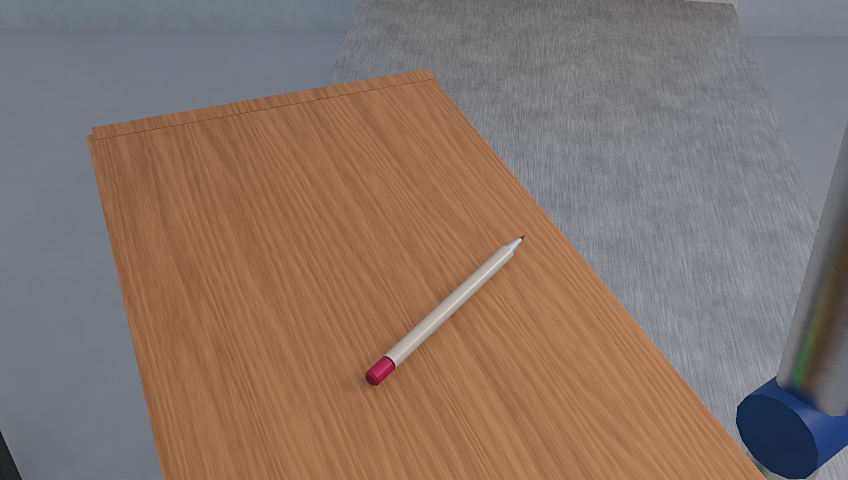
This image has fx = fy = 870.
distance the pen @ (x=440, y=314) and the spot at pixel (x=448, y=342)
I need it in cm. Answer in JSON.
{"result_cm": 1.3}
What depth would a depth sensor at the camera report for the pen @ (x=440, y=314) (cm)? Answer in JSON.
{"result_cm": 37.4}
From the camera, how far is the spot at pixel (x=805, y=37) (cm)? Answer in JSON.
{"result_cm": 371.4}
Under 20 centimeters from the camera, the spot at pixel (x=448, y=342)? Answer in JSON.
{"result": false}
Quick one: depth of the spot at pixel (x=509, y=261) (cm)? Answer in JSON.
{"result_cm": 41.2}
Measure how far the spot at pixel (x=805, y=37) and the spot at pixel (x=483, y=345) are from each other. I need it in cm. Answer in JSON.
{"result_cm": 381.5}
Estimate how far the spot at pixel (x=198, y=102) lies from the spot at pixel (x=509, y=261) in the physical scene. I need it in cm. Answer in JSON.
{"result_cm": 291.0}
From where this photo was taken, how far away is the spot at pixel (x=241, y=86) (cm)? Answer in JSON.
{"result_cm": 324.4}
